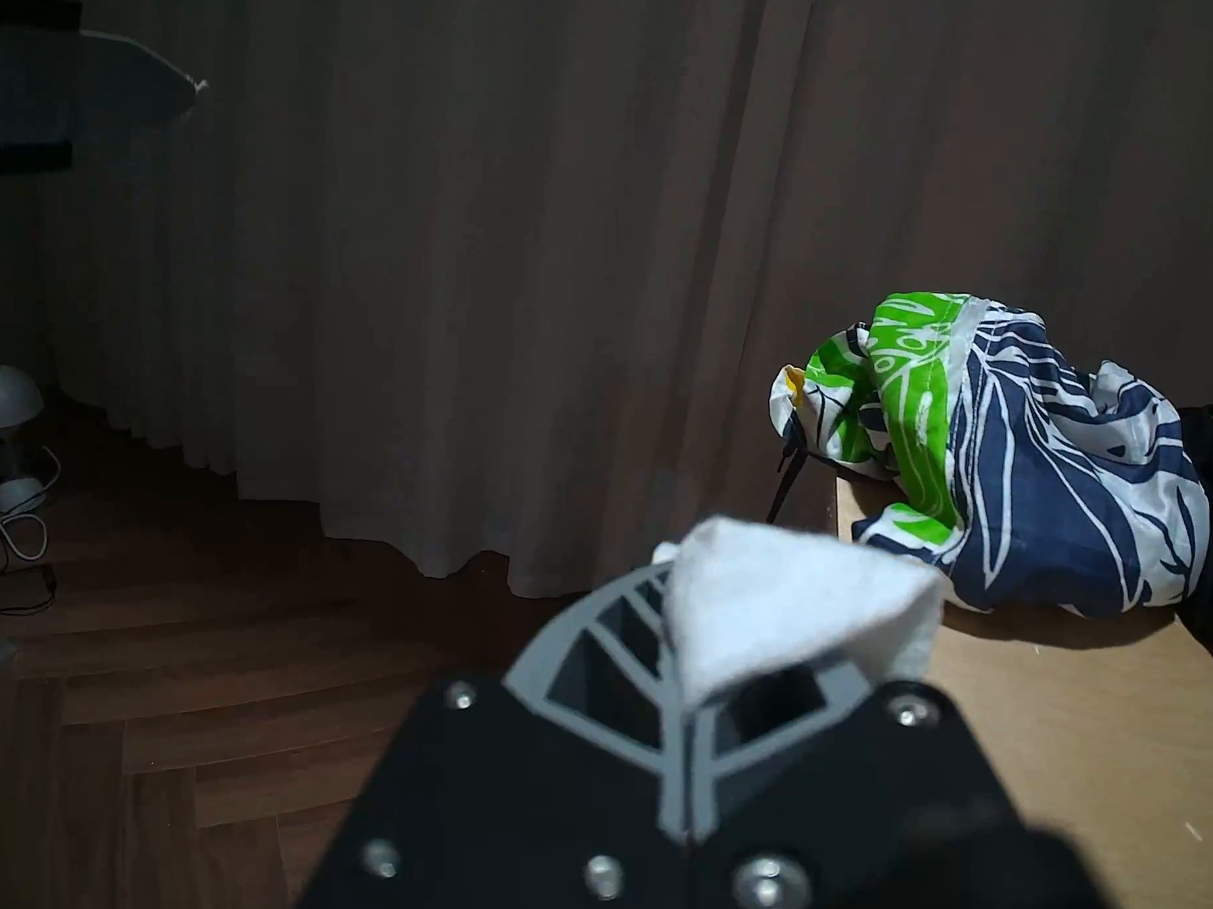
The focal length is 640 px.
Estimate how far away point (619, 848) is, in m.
0.055
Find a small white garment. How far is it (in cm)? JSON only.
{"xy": [759, 597], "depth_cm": 9.3}
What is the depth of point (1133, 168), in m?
0.858
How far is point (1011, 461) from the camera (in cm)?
21.3
